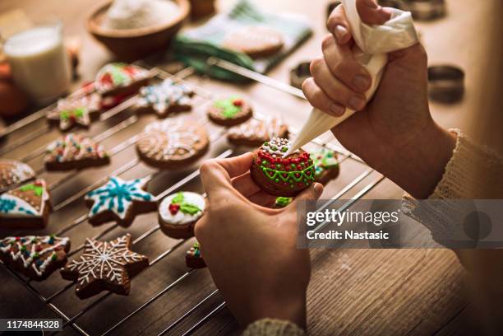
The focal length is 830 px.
- approx. length of the gingerbread cookie at 104,267: 7 cm
- the cookie with red berries at 282,169 width estimate: 5 cm
- the metal cookie cutter at 445,83 - width: 4 cm
